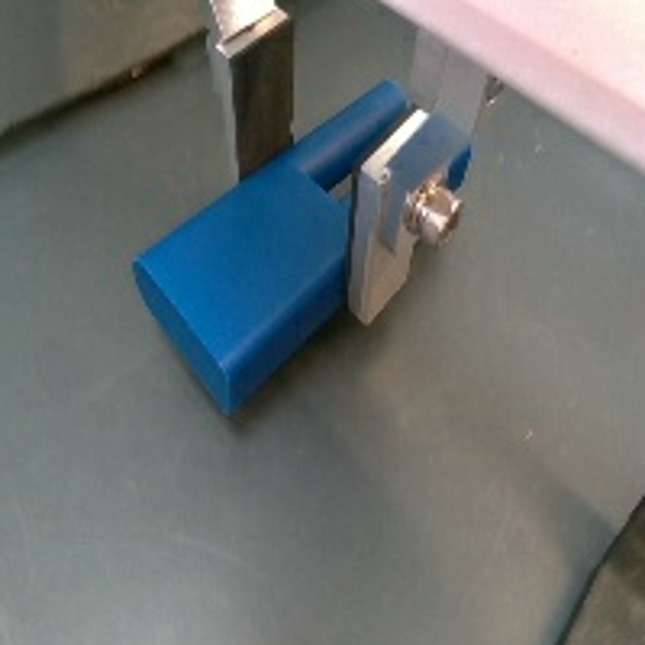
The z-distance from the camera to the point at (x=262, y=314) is 0.117 m.
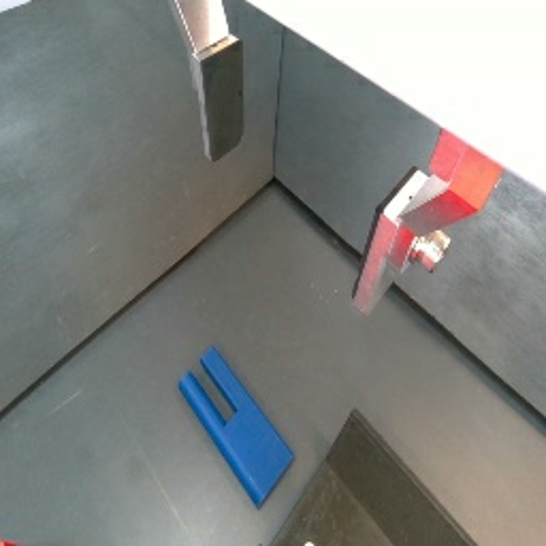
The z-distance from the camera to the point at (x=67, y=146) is 0.294 m.
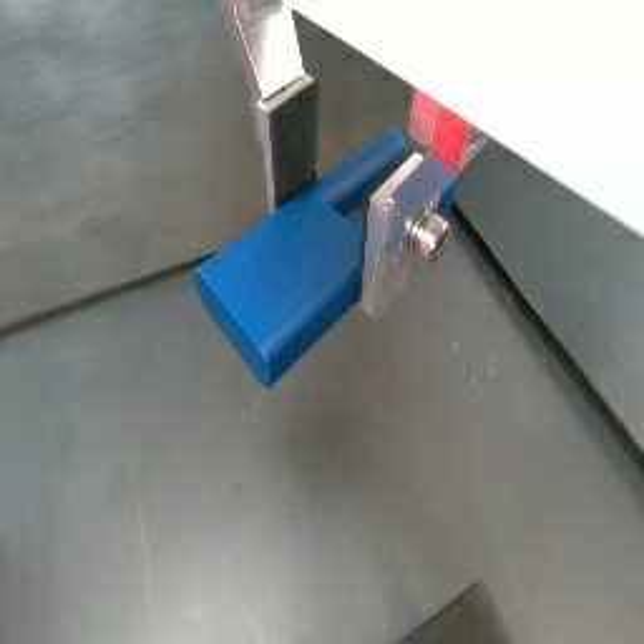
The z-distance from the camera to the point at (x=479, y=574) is 0.185 m.
